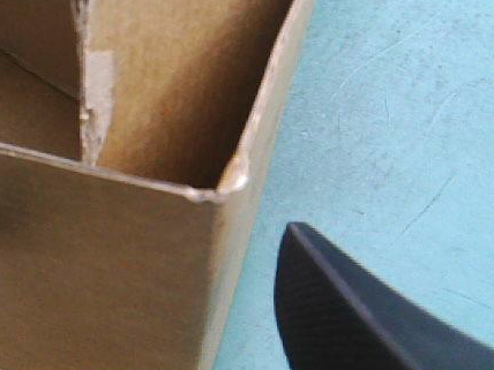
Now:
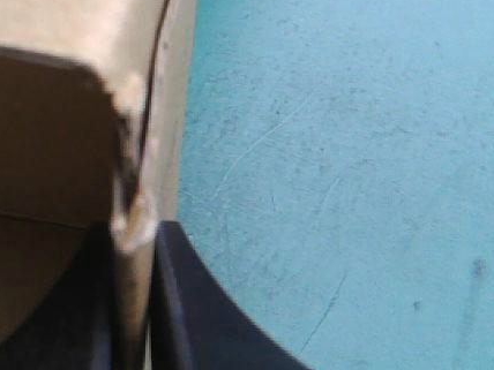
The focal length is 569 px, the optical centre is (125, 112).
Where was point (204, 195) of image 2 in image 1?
[320, 99]
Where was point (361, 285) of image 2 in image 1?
[466, 186]
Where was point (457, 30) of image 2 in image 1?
out of view
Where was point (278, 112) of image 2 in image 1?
[399, 31]
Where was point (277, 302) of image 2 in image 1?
[382, 192]
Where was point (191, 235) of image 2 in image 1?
[304, 132]
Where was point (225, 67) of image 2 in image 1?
out of view
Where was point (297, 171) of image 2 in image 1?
[412, 84]
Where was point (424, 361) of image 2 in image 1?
out of view
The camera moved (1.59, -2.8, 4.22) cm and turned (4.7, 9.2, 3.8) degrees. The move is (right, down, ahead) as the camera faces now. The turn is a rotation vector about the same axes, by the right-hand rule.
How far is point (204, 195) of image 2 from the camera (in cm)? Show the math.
In image 1: (320, 99)
Lens distortion: small
Without the rotation = (320, 99) rotated by (-4.7, -9.2, -3.8) degrees = (223, 136)
Shift in y = 136 - 195 = -59 px
Pixels from centre = 136 - 112 = 24 px
Depth = (focal length · move down - pixels from centre · move ahead) / shift = (569 · (-2.8) - 24 · 4.22) / (-59) = (-1593.2 - 101.28) / (-59) = -1694.48 / (-59) = 28.7 cm
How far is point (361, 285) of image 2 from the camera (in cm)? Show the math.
In image 1: (466, 186)
Lens distortion: small
Without the rotation = (466, 186) rotated by (-4.7, -9.2, -3.8) degrees = (360, 208)
Shift in y = 208 - 285 = -77 px
Pixels from centre = 208 - 112 = 96 px
Depth = (focal length · move down - pixels from centre · move ahead) / shift = (569 · (-2.8) - 96 · 4.22) / (-77) = (-1593.2 - 405.12) / (-77) = -1998.32 / (-77) = 26.0 cm
